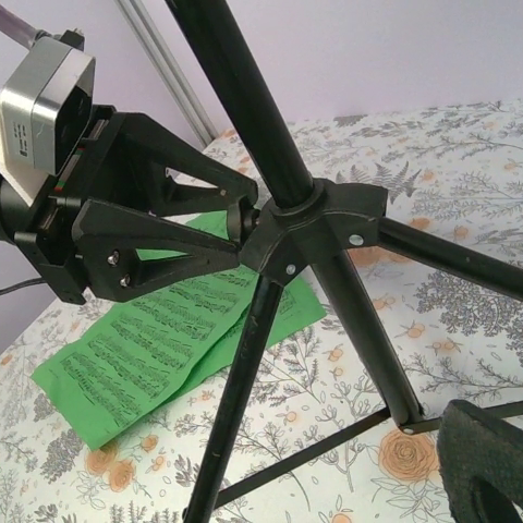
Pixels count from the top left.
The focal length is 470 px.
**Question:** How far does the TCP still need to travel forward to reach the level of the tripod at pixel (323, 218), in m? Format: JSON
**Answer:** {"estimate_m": 0.119}

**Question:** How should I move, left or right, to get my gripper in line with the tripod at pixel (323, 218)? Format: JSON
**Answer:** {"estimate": "right"}

